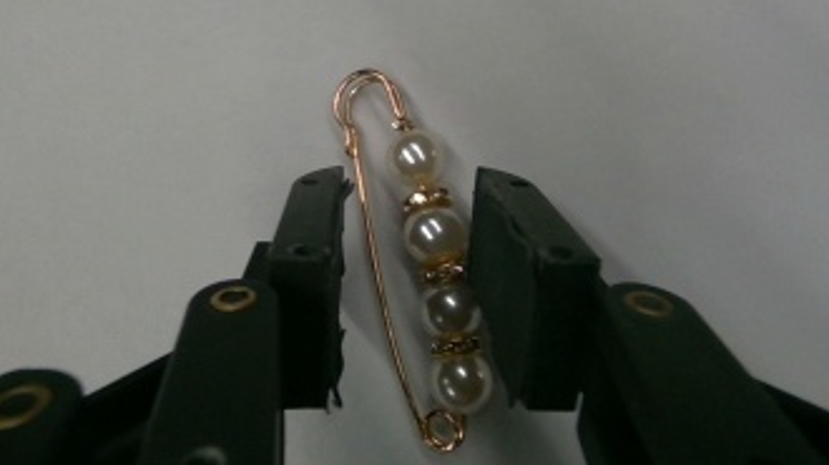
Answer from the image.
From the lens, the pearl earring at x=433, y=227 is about 9 cm away.
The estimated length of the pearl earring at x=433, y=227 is 7 cm.
